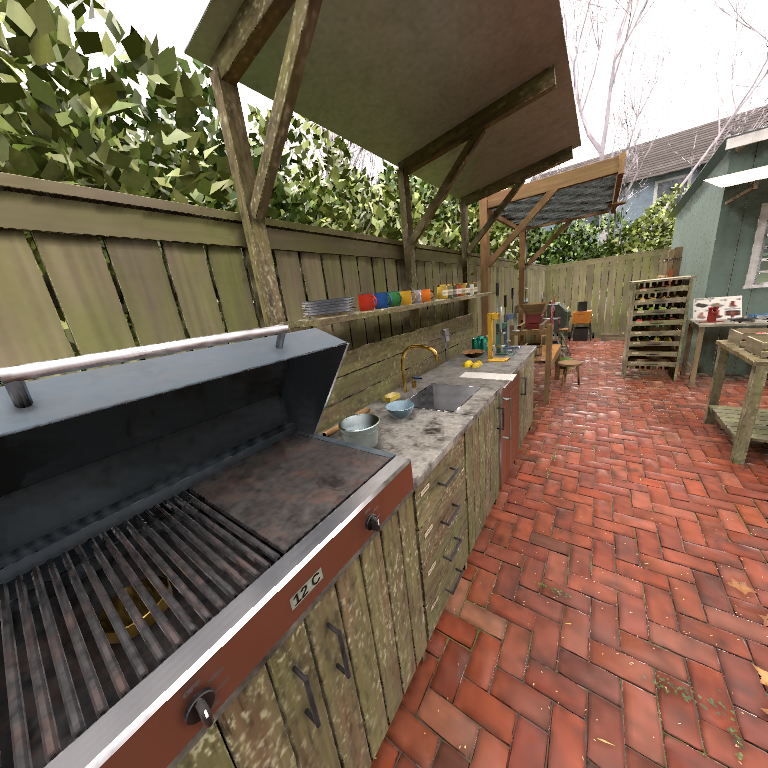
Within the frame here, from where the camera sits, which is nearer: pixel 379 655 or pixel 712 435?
pixel 379 655

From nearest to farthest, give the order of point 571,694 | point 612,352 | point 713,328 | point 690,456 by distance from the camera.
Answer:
point 571,694 → point 690,456 → point 713,328 → point 612,352

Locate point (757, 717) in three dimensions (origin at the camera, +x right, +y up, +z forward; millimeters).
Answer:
(1260, -1125, 983)

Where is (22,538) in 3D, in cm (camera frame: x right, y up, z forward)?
(-82.1, -35.1, 66.1)

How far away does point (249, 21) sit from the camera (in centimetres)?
86.2

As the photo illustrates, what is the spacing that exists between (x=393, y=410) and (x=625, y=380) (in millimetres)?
4383

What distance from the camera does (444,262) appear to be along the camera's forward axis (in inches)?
104.55

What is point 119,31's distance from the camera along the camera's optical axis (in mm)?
1729

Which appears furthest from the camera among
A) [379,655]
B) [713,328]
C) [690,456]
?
[713,328]

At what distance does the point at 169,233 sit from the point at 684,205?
8026 mm

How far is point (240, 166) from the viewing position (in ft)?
3.485

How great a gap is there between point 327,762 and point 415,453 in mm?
837

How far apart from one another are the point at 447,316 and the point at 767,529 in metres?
2.456

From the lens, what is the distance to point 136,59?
1.317 metres

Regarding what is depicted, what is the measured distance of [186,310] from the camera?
40.73 inches

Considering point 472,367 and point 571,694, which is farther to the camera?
point 472,367

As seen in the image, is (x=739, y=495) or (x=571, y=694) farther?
(x=739, y=495)

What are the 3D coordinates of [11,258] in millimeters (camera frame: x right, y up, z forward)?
(-921, 310, 720)

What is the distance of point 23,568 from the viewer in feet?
2.079

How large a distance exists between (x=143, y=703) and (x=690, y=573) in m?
2.214

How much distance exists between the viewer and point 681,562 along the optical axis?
1525 millimetres

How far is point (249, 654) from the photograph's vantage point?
19.30 inches

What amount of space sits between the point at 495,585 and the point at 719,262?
16.551ft
